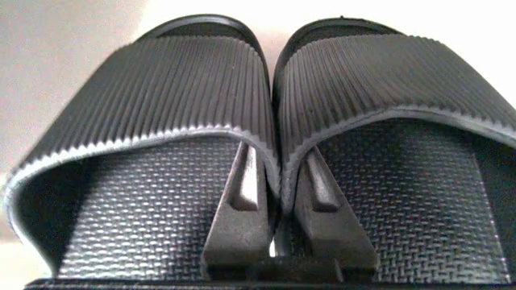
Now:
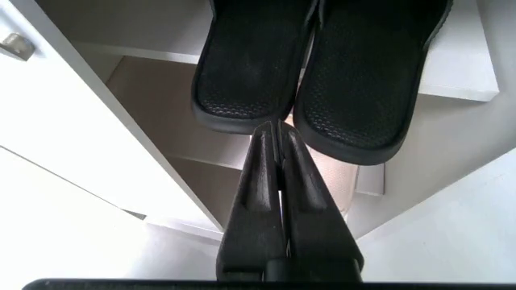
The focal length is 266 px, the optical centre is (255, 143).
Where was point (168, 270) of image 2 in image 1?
out of view
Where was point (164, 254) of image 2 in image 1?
out of view
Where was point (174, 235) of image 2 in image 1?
out of view
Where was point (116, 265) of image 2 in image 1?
out of view
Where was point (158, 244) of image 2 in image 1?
out of view
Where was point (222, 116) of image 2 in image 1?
out of view
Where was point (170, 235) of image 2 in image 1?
out of view
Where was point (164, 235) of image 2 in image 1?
out of view
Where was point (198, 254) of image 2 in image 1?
out of view
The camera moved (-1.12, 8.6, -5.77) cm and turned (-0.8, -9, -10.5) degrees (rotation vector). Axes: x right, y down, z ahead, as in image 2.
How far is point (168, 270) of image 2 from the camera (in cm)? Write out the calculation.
Same point in image 1: out of view, so can't triangulate
Depth ≈ 74.7 cm
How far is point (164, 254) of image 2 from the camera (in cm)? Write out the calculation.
Same point in image 1: out of view, so can't triangulate
Depth ≈ 76.7 cm
